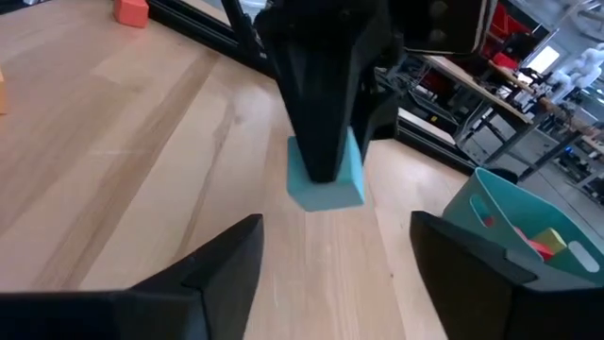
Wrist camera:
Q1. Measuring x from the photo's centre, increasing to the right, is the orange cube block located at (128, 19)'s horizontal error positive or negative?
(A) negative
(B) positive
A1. A

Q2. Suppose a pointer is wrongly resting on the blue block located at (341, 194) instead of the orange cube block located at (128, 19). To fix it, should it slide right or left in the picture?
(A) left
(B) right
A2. A

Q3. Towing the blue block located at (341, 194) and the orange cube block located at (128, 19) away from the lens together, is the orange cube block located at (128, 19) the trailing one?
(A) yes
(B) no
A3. B

